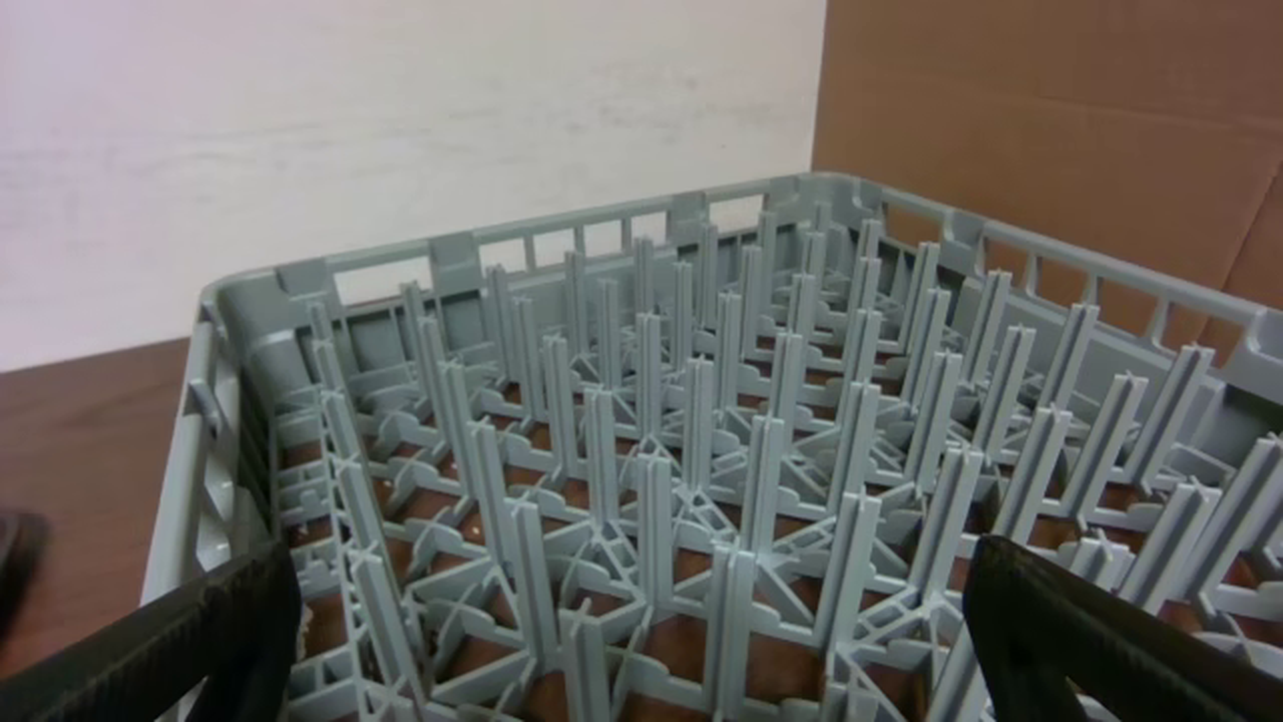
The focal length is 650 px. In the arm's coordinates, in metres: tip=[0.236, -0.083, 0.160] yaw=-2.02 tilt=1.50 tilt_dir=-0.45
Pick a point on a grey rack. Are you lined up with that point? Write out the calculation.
Grey rack: pixel (706, 428)
Spot straight below the gripper: below the image
Offset right in the image ≈ 0.031 m
Offset up in the image ≈ 0.206 m
Image right, in the arm's axes = (cos(yaw), sin(yaw)) = (cos(-2.02), sin(-2.02)) = (-0.434, -0.901)
Image up, in the arm's axes = (-sin(yaw), cos(yaw)) = (0.901, -0.434)
Move = offset right × image right + offset up × image up = 0.031 × (-0.434, -0.901) + 0.206 × (0.901, -0.434) = (0.172, -0.117) m
New position = tip + move = (0.236, -0.083) + (0.172, -0.117) = (0.408, -0.200) m
Distance to move = √(0.172² + (-0.117)²) = 0.208 m
Lined up (within 0.02 m)? 0.208 ≥ 0.02, so no
